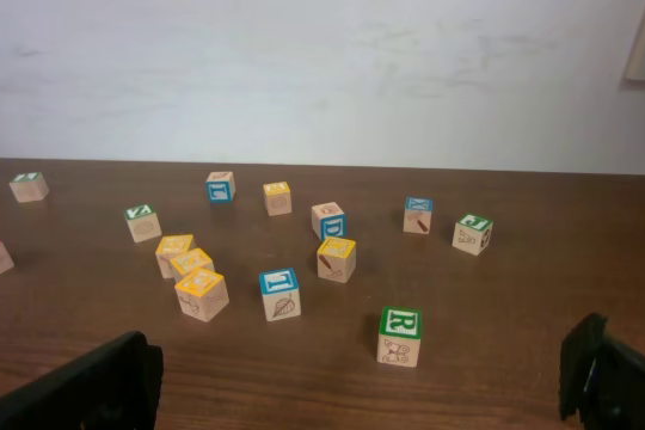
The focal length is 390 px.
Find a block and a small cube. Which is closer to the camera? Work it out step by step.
Block: at (400, 329), depth: about 28.4 cm
Small cube: at (472, 233), depth: about 40.6 cm
Compare the depths: 28.4 < 40.6
Closer: block
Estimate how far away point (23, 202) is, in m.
0.531
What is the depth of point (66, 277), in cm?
38.8
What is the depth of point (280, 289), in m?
0.324
